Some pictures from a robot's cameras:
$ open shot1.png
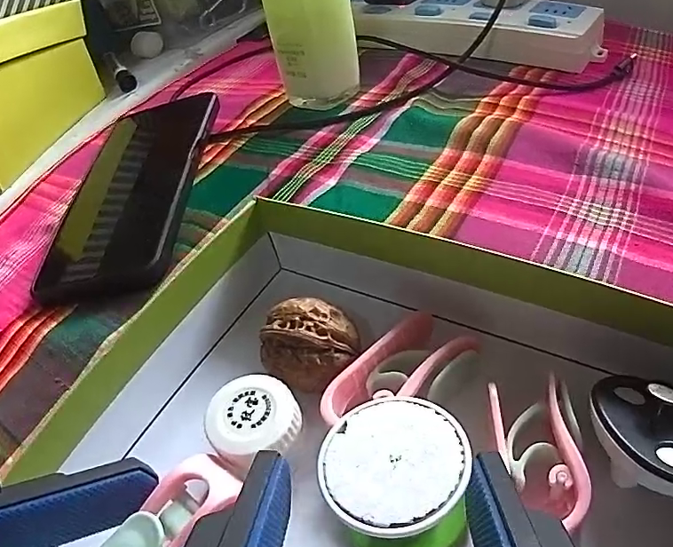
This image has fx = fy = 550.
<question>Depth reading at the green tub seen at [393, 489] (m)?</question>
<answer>Measured from the camera, the green tub seen at [393, 489] is 0.108 meters away.</answer>
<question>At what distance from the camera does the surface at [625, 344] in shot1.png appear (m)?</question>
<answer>The z-distance from the camera to the surface at [625, 344] in shot1.png is 0.137 meters.</answer>
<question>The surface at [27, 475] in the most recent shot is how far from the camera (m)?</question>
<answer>Measured from the camera, the surface at [27, 475] in the most recent shot is 0.131 meters away.</answer>
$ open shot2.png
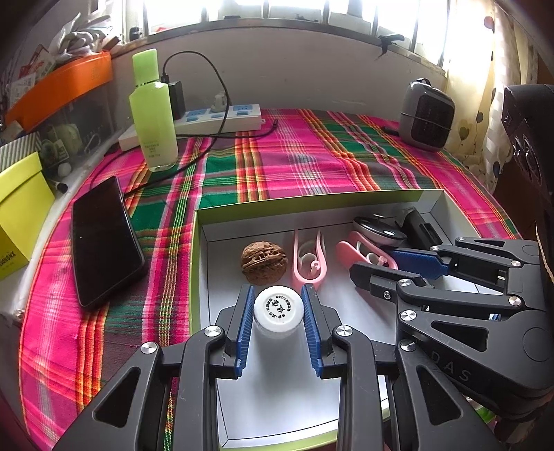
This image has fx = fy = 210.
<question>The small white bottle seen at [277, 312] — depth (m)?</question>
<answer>The photo places the small white bottle seen at [277, 312] at a depth of 0.106 meters.</answer>
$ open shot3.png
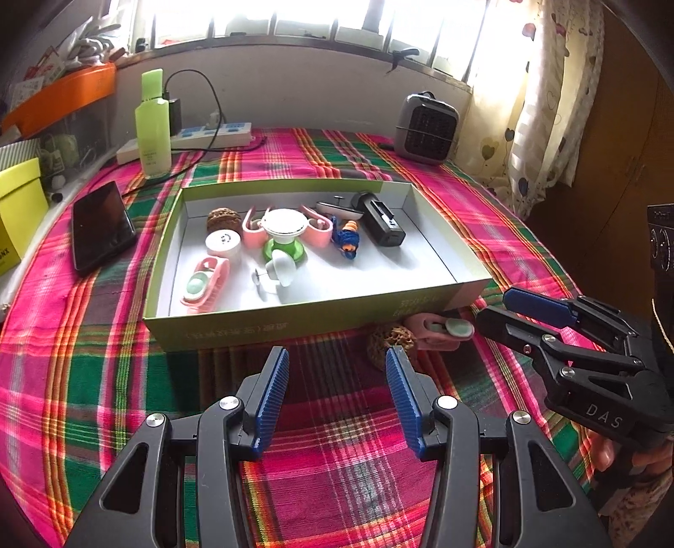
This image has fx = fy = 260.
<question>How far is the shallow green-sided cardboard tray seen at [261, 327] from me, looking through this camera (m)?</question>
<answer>The shallow green-sided cardboard tray seen at [261, 327] sits 0.139 meters from the camera.</answer>
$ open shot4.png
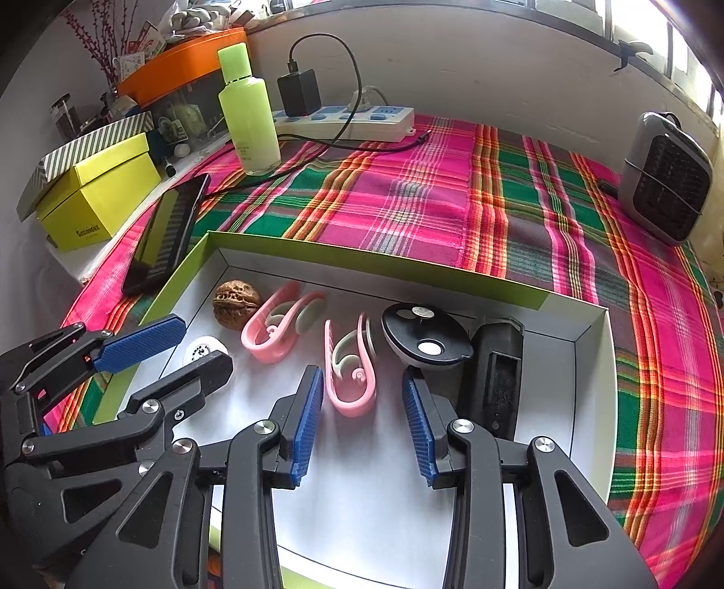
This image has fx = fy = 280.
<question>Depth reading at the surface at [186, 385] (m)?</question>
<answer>The range from the camera to the surface at [186, 385] is 0.097 meters.</answer>
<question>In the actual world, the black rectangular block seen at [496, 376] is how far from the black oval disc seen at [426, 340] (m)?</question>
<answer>The Euclidean distance from the black rectangular block seen at [496, 376] to the black oval disc seen at [426, 340] measures 0.035 meters.</answer>
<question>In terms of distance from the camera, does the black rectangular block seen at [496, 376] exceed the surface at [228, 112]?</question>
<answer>no</answer>
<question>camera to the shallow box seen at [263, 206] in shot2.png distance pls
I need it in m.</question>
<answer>Seen from the camera, the shallow box seen at [263, 206] in shot2.png lies at a depth of 0.148 meters.</answer>
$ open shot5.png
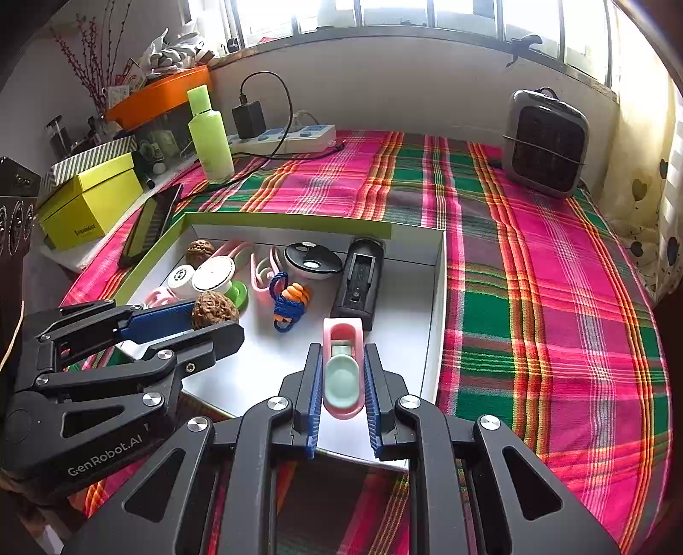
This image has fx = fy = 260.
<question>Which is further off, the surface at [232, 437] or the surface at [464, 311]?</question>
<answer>Of the surface at [232, 437] and the surface at [464, 311], the more remote from the camera is the surface at [464, 311].</answer>
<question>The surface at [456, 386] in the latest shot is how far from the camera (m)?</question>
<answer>The distance between the lens and the surface at [456, 386] in the latest shot is 0.134 meters.</answer>
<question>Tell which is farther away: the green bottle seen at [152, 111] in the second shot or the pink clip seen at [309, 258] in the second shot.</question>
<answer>Of the green bottle seen at [152, 111] in the second shot and the pink clip seen at [309, 258] in the second shot, the one with the larger depth is the green bottle.</answer>
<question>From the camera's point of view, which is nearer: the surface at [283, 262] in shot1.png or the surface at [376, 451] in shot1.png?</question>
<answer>Looking at the surface at [283, 262] in shot1.png and the surface at [376, 451] in shot1.png, what sits nearer the lens is the surface at [376, 451] in shot1.png.</answer>
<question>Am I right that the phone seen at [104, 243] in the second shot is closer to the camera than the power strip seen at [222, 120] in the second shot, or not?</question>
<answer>yes</answer>
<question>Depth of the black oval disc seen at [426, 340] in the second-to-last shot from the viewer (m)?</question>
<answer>In camera coordinates, the black oval disc seen at [426, 340] in the second-to-last shot has a depth of 0.117 meters.</answer>
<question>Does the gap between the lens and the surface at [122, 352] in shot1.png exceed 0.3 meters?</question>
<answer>no</answer>
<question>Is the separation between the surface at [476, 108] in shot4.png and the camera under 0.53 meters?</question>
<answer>yes</answer>
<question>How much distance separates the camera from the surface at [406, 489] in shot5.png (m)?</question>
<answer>The distance from the camera to the surface at [406, 489] in shot5.png is 0.101 meters.</answer>
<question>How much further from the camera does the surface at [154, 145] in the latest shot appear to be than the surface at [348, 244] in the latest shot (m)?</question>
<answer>The distance from the camera to the surface at [154, 145] in the latest shot exceeds that to the surface at [348, 244] in the latest shot by 0.227 meters.</answer>
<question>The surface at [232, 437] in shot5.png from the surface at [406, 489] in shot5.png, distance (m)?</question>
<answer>As the crow flies, the surface at [232, 437] in shot5.png to the surface at [406, 489] in shot5.png is 0.094 meters.</answer>
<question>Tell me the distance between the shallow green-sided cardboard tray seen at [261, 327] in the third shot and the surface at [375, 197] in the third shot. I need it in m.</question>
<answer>Measured point to point, the shallow green-sided cardboard tray seen at [261, 327] in the third shot and the surface at [375, 197] in the third shot are 0.185 meters apart.</answer>
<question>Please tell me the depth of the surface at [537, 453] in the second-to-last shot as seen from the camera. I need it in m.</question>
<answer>The distance from the camera to the surface at [537, 453] in the second-to-last shot is 0.061 meters.</answer>
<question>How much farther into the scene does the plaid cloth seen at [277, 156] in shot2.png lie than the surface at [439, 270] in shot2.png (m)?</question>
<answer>With the surface at [439, 270] in shot2.png set to zero depth, the plaid cloth seen at [277, 156] in shot2.png sits at 0.142 meters.</answer>
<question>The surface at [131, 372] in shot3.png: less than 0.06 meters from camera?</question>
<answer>no</answer>
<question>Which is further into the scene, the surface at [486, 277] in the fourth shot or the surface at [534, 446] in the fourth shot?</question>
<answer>Between the surface at [534, 446] in the fourth shot and the surface at [486, 277] in the fourth shot, the one that lies farther from the camera is the surface at [486, 277] in the fourth shot.</answer>
